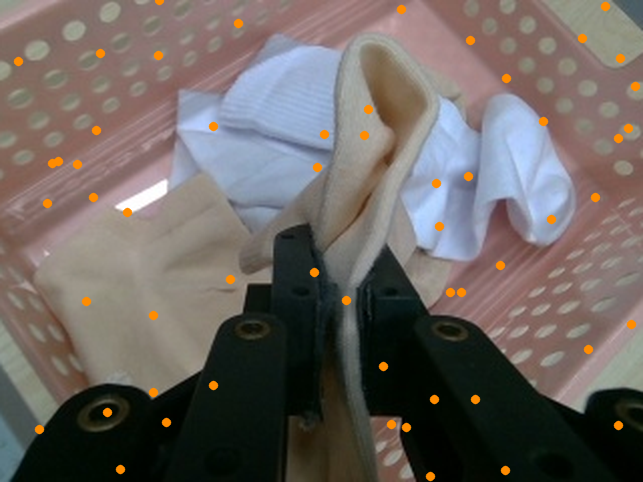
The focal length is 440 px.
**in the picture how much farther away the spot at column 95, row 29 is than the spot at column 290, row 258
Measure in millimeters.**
64 mm

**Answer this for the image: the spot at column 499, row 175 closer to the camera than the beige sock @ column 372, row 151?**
no

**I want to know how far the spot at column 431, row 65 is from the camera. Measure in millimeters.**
265 mm

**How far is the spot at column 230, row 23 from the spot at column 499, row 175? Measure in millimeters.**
147 mm

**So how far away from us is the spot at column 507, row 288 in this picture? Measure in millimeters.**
235 mm

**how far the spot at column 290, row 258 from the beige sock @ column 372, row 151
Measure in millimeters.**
29 mm

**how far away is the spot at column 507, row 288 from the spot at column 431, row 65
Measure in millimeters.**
137 mm

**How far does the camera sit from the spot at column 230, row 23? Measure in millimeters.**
212 mm

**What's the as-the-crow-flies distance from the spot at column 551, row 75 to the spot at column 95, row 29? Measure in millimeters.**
226 mm

